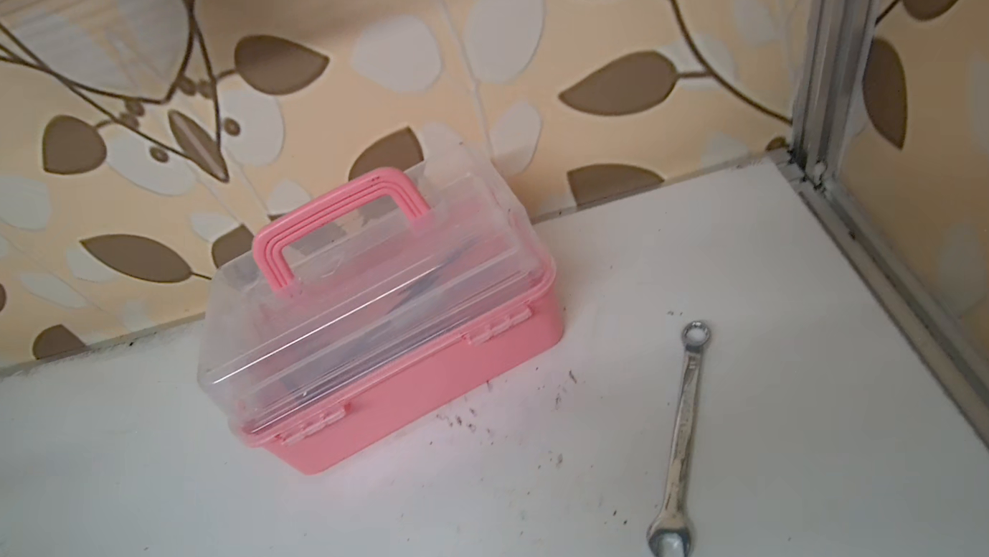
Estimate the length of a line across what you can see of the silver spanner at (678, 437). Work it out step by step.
Real span ~ 16.2 cm
Edges: (669, 548), (688, 324)
Span in the image = sqrt((688 - 669)**2 + (548 - 324)**2) = 225 px
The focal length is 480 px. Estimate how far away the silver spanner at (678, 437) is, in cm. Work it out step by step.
Distance = focal length * real span / span in the image = 480 * 16.2 / 225 = 34.6 cm
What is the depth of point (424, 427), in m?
0.409
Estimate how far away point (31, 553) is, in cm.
46.4
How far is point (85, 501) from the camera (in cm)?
48.6
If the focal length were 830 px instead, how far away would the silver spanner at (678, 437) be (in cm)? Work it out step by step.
Distance = focal length * real span / span in the image = 830 * 16.2 / 225 = 59.8 cm
